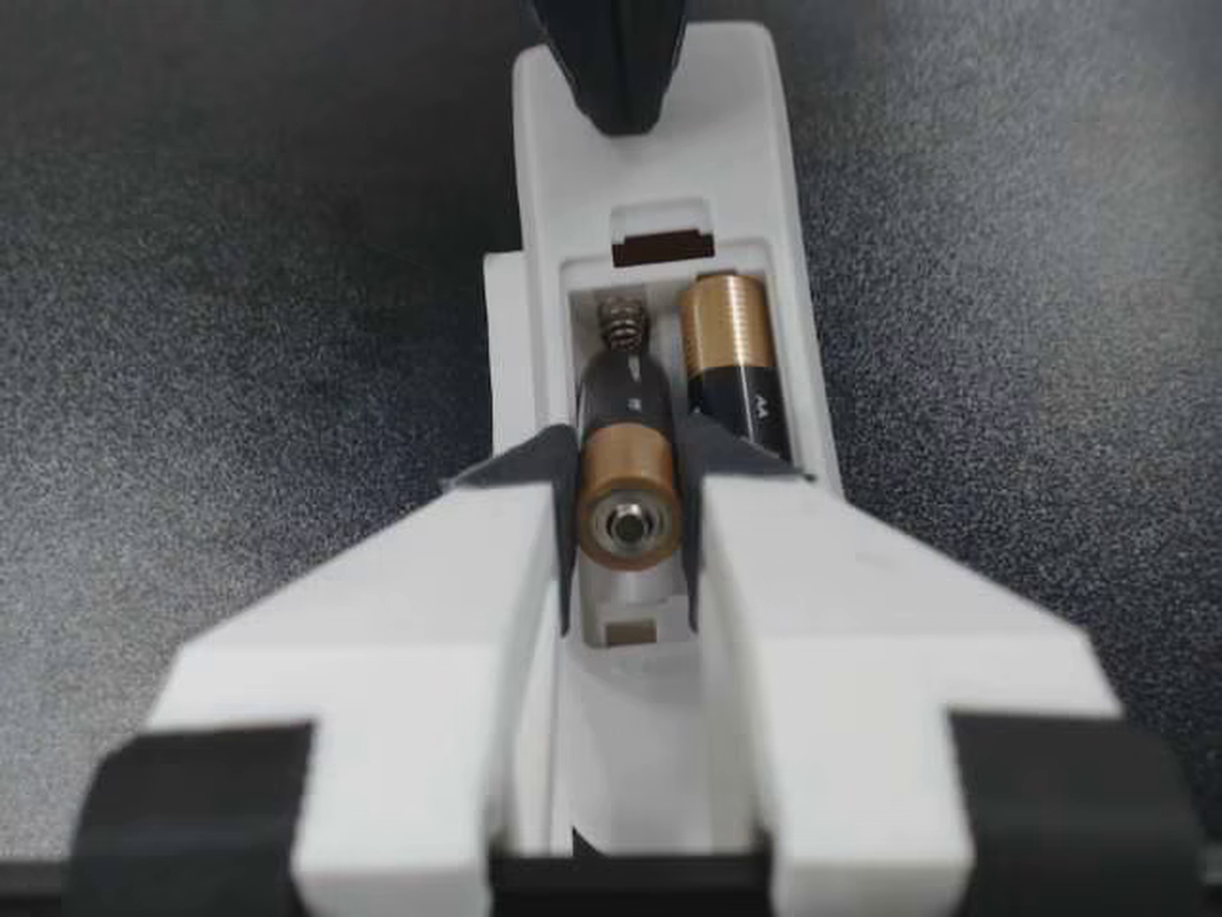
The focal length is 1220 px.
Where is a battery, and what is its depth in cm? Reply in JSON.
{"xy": [722, 306], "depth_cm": 18.1}
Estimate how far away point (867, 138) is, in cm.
22.0
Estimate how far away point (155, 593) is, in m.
0.20
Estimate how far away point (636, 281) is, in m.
0.18
